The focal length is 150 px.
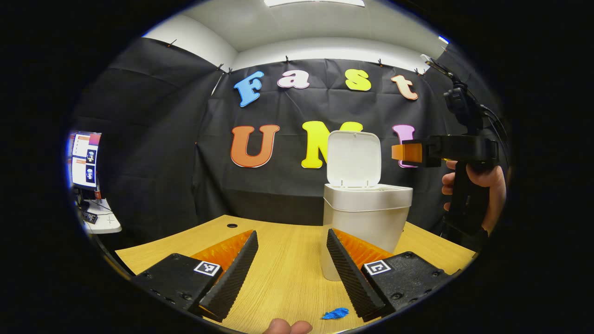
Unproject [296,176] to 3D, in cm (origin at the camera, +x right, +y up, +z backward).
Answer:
(1.1, -3.7, -76.7)

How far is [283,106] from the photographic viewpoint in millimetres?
845

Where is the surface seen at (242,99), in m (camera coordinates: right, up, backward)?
(-0.374, 0.568, -0.899)

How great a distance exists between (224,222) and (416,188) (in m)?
1.060

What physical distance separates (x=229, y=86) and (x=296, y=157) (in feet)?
2.856

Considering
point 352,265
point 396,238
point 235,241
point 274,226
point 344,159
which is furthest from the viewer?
point 274,226

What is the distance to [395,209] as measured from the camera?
0.235m

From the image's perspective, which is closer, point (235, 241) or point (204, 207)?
point (235, 241)

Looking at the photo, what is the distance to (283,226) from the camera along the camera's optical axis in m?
0.674

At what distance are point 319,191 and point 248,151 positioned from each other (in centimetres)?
47.9

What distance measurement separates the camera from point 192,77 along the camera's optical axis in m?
0.653

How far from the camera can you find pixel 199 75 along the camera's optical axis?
707 millimetres

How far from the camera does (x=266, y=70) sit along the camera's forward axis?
90.2 centimetres

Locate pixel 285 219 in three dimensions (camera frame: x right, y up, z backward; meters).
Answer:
(-0.046, -0.289, -0.724)

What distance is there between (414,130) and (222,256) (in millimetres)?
1029

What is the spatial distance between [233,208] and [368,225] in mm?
743

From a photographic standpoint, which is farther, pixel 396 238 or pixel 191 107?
pixel 191 107

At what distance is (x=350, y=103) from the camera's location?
2.572 feet

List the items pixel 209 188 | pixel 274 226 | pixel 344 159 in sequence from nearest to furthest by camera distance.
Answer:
pixel 344 159 < pixel 274 226 < pixel 209 188

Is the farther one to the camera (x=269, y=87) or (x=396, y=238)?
(x=269, y=87)

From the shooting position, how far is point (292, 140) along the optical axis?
2.632 ft

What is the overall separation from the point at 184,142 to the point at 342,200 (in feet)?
3.063

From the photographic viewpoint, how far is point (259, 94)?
0.882 metres
